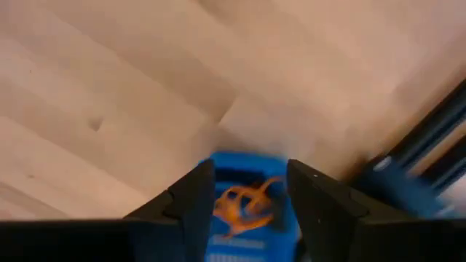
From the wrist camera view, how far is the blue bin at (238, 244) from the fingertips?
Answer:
0.253 meters
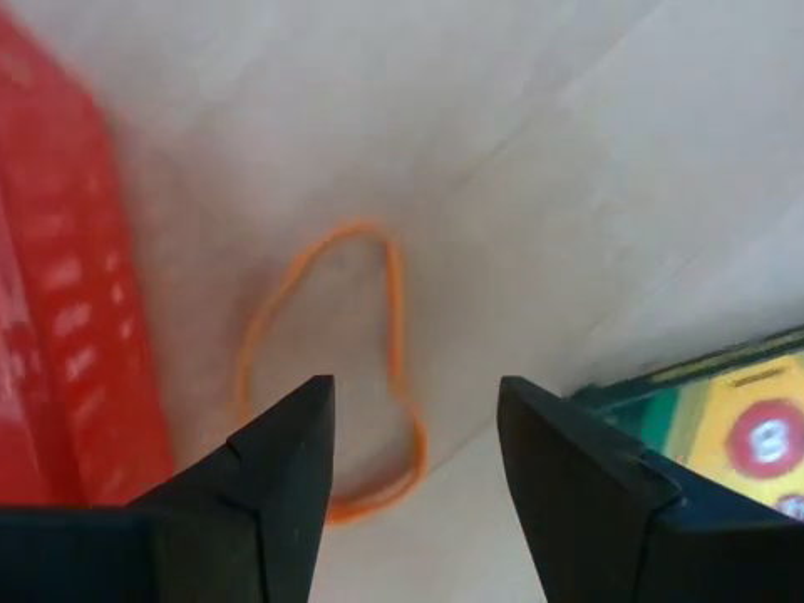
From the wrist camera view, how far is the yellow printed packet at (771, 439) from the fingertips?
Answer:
0.078 meters
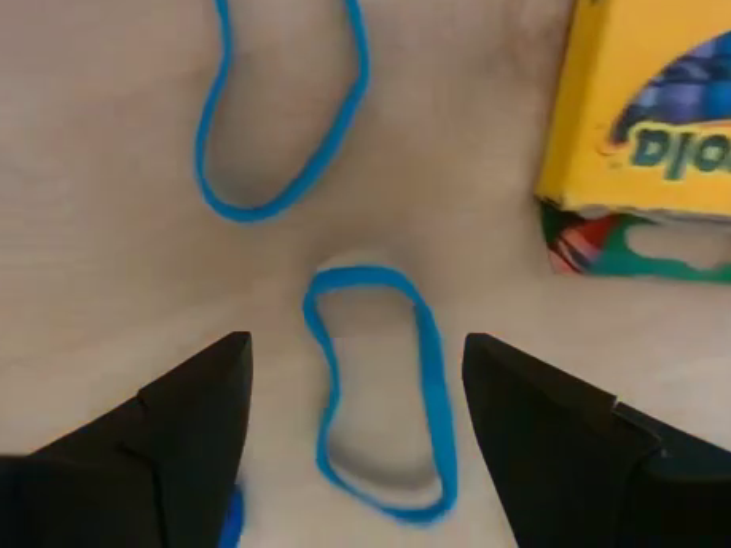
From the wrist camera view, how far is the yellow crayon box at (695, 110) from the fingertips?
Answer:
0.080 meters
